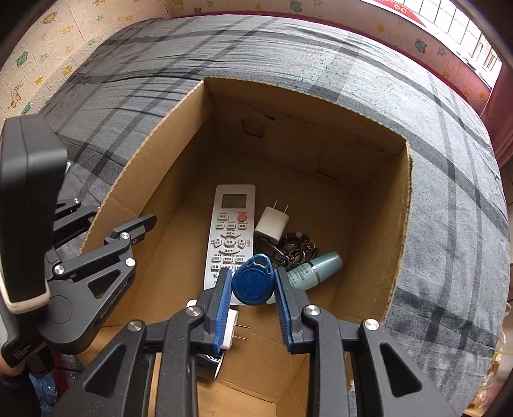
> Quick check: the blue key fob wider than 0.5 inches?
Yes
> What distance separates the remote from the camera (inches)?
8.0
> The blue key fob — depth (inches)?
4.4
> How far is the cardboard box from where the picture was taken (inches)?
6.8
